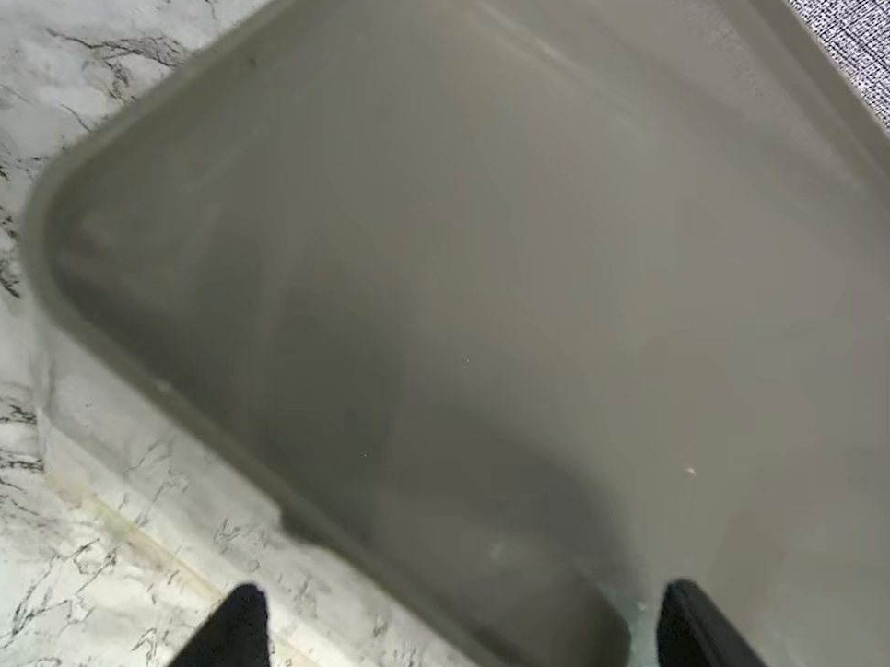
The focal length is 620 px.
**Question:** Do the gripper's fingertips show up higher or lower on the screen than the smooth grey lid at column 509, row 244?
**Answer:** In the camera image, the gripper's fingertips appear lower than the smooth grey lid at column 509, row 244.

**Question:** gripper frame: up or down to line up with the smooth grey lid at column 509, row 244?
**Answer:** The gripper should go up.

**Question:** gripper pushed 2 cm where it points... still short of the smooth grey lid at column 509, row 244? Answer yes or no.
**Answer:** yes

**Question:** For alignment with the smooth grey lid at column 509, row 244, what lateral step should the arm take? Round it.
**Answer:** Best guess: 0.01 m to the right.

